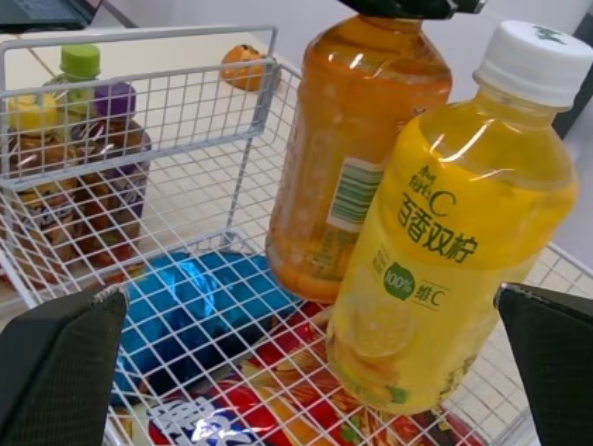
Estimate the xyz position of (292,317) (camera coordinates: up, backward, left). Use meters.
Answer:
(-0.067, -0.389, 0.003)

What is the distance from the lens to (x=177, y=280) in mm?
354

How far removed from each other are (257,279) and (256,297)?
13 mm

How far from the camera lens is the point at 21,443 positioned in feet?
0.19

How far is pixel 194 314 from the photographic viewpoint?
0.35m

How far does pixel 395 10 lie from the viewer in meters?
0.20

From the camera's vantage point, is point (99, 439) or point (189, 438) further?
point (189, 438)

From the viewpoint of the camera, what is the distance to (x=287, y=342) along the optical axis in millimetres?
377

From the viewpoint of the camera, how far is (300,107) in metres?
0.25

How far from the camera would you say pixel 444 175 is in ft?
0.59

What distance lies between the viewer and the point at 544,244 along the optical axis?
0.653ft

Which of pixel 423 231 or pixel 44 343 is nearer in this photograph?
pixel 44 343

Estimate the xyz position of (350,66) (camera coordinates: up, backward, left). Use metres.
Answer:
(0.060, -0.216, -0.021)

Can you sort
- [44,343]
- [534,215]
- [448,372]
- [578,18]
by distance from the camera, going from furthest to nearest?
[578,18]
[448,372]
[534,215]
[44,343]

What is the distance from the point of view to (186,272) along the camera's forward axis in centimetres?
35.9

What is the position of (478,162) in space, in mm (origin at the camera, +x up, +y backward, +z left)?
(19, -177, -57)

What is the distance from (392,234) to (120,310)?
125mm

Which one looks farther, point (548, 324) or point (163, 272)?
point (163, 272)

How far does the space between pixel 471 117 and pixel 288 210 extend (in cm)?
11.2

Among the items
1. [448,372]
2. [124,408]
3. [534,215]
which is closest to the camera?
[534,215]

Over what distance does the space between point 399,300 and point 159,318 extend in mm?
176

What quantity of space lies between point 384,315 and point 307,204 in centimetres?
6.8

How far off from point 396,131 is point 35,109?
9.93 inches
